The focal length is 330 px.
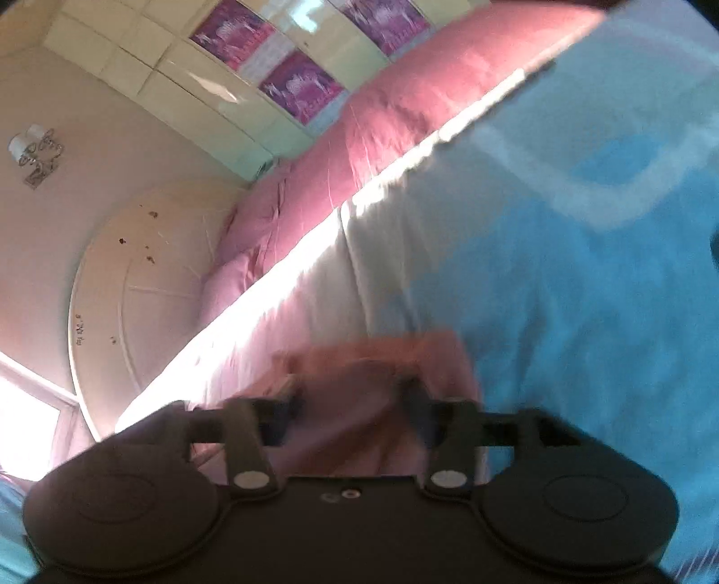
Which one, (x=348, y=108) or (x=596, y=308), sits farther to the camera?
(x=348, y=108)

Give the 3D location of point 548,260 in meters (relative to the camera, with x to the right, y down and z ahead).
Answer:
(0.100, -0.025, 0.150)

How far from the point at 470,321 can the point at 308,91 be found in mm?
2303

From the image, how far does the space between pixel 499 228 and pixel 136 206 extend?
1.71 metres

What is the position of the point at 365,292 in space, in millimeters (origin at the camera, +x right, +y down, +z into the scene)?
(9, -13, 244)

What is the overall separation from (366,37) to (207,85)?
3.656 ft

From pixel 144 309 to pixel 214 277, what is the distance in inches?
14.31

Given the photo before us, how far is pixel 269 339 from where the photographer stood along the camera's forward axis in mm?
313

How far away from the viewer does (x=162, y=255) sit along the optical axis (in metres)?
1.36

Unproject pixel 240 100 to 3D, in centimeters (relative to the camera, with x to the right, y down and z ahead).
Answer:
(-77.2, -144.0, 189.1)

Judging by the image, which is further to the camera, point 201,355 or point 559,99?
point 201,355

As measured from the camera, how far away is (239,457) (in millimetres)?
65

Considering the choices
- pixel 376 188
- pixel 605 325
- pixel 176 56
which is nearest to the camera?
pixel 605 325

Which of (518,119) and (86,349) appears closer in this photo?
(518,119)

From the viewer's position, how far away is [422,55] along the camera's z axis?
3.603 feet

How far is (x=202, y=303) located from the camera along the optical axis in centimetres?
139.6

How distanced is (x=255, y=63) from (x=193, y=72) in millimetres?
448

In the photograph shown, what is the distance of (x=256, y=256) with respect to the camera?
1271 mm

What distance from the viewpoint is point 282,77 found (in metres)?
1.81

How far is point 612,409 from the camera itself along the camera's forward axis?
0.10 meters

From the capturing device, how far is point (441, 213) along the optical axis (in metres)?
0.22

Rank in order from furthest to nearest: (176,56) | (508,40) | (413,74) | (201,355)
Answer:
(176,56) > (413,74) > (508,40) > (201,355)

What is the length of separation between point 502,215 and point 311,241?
0.21 metres
